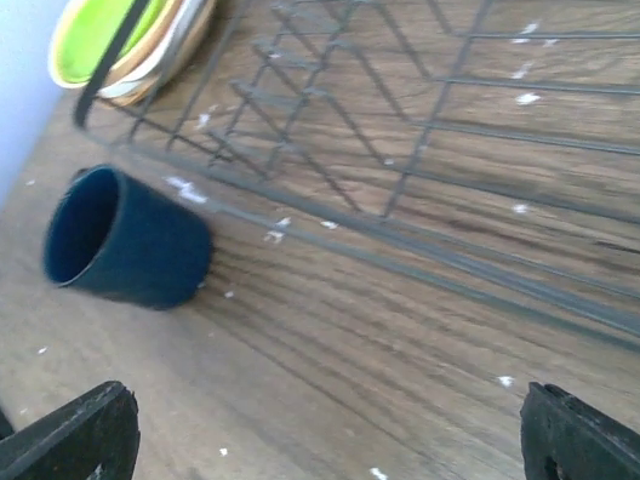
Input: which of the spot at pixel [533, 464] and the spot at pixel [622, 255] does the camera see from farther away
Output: The spot at pixel [622, 255].
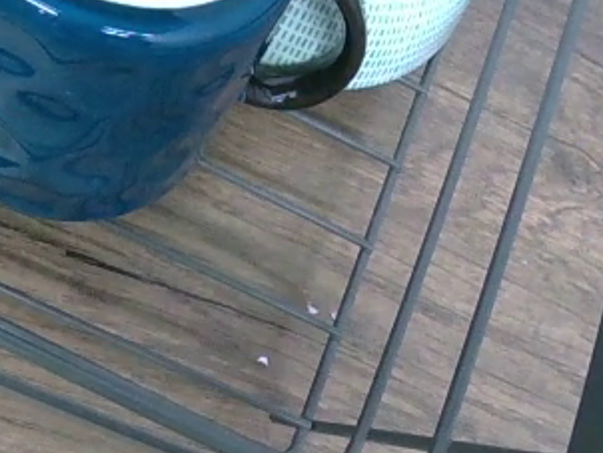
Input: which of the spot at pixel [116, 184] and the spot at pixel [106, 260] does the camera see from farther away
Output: The spot at pixel [106, 260].
